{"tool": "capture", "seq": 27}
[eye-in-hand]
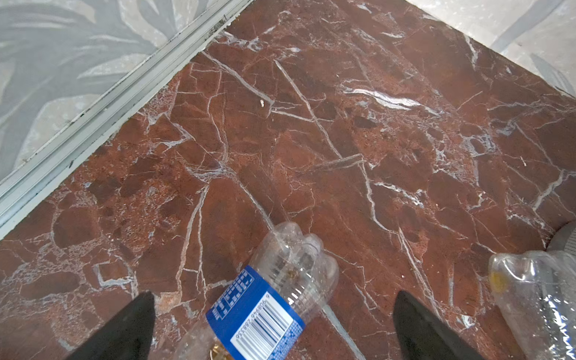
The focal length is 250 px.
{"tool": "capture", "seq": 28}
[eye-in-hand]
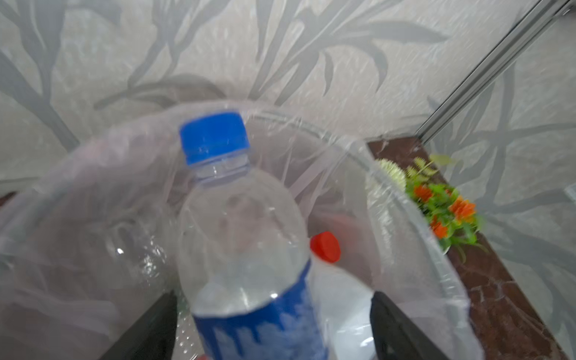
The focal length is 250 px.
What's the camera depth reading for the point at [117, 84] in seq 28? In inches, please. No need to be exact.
13
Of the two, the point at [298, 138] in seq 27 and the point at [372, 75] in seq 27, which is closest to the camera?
point at [298, 138] in seq 27
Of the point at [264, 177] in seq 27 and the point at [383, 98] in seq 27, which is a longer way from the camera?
point at [383, 98] in seq 27
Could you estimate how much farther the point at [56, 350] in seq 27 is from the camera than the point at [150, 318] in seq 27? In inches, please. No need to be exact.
3
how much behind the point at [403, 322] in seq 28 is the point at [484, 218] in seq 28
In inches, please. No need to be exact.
22
